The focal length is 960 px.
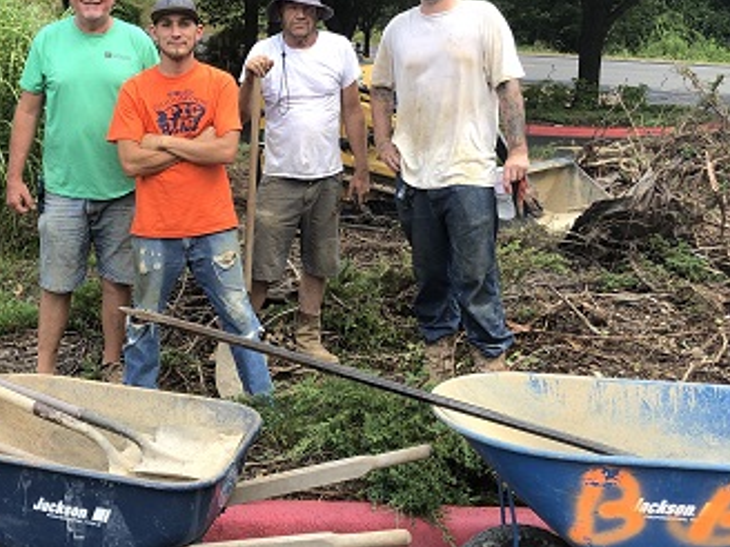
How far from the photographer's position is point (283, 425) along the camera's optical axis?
3.60 meters

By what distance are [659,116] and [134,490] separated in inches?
511

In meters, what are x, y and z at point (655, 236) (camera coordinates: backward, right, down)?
(-6.06, 1.77, -0.24)

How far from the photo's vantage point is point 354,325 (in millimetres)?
4711

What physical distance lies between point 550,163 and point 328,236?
3186mm

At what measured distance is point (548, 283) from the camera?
5397 mm

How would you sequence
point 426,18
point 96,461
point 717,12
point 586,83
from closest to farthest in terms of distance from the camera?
point 96,461 → point 426,18 → point 586,83 → point 717,12

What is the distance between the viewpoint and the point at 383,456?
2.71 metres

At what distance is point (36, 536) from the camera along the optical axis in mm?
2473

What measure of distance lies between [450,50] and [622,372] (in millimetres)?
1661

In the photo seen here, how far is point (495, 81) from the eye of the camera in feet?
12.3

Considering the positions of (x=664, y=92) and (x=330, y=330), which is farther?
(x=664, y=92)

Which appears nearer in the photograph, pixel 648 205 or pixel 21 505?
pixel 21 505

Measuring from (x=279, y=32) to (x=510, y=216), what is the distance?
2.72 metres

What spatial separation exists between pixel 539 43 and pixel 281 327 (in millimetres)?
38663

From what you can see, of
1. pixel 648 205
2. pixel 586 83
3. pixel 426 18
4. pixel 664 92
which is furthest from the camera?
pixel 664 92

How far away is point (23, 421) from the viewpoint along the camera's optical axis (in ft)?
9.77

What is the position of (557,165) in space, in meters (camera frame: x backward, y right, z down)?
(-7.16, 1.41, -0.80)

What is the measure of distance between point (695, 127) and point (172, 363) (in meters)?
5.40

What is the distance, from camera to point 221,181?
3.55 m

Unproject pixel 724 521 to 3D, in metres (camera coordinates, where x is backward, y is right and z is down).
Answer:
(-2.46, 0.86, 0.59)

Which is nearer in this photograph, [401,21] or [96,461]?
[96,461]

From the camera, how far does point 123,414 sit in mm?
2929
